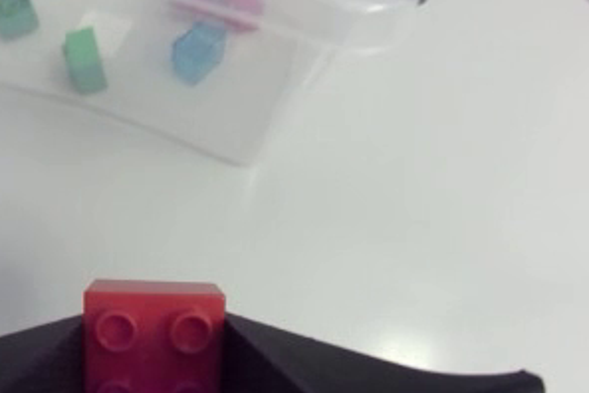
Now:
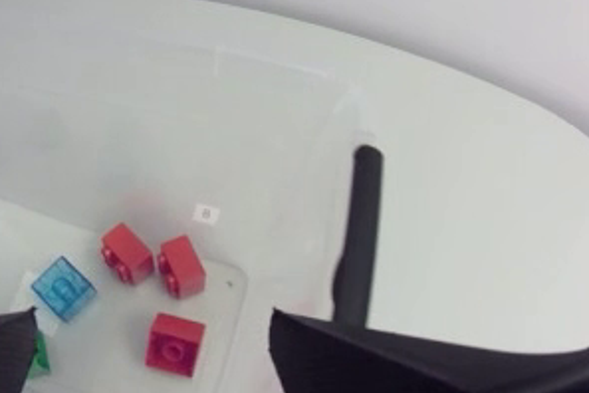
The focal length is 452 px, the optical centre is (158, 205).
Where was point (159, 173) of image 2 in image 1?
out of view
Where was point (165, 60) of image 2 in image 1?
out of view
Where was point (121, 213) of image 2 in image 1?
out of view
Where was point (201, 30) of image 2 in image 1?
out of view
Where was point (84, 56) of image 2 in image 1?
out of view
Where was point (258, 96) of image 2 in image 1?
out of view
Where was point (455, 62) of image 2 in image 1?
out of view
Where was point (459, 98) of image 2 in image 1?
out of view
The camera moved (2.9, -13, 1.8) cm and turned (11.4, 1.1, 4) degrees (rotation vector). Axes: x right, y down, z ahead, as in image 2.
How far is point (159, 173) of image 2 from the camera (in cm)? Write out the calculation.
In image 1: out of view, so can't triangulate
Estimated depth ≈ 26.4 cm
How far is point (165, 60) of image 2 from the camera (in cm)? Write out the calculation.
In image 1: out of view, so can't triangulate
Estimated depth ≈ 19.9 cm
